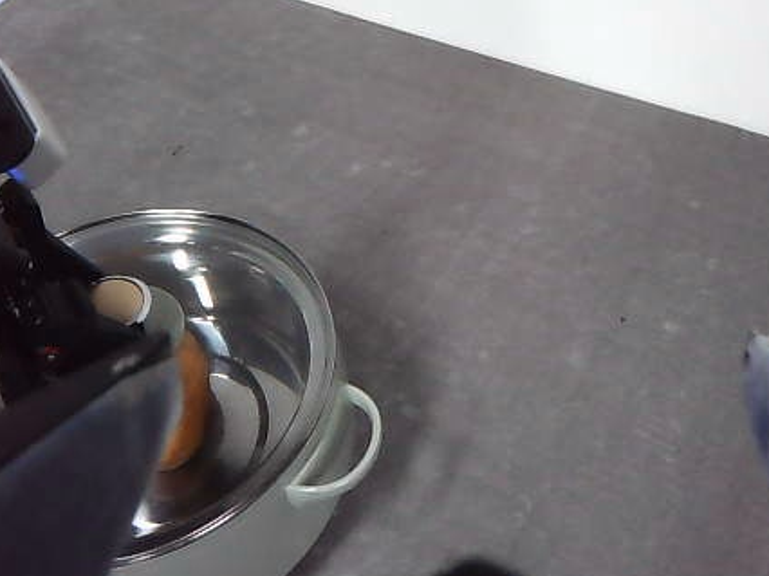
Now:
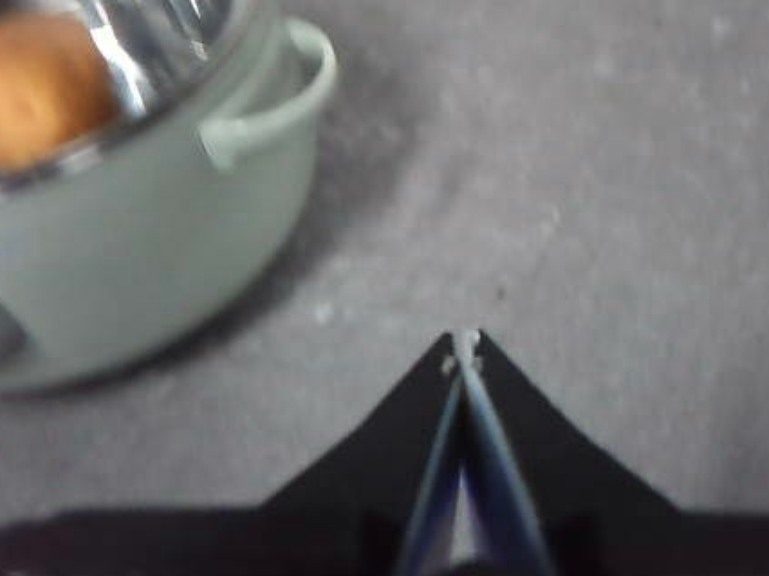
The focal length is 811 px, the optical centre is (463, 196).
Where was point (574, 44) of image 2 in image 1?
[556, 333]
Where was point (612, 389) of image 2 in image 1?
out of view
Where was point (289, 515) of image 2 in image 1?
on the gripper
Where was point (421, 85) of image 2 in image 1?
[434, 362]
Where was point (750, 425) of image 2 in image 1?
out of view
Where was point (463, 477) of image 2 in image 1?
on the gripper
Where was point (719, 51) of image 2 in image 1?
[667, 354]
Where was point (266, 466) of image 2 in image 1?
out of view
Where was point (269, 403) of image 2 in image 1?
out of view
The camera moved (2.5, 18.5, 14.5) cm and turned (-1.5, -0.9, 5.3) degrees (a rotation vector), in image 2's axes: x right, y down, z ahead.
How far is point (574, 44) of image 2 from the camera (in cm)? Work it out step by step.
Same point in image 1: (556, 333)
Lens distortion: small
Without the rotation = (556, 333) rotated by (1.5, 0.9, -5.3) degrees = (580, 302)
Parallax in y = 302 - 44 = 258 px
Pixels from centre = 302 - 196 = 106 px
Depth = (focal length × move down - pixels from centre × move ahead) / parallax = (811 × 18.5 - 106 × 14.5) / 258 = (15003.5 - 1537) / 258 = 13466.5 / 258 = 52.2 cm
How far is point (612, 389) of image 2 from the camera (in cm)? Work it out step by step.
Same point in image 1: out of view, so can't triangulate
Depth by eye ≈ 36.2 cm
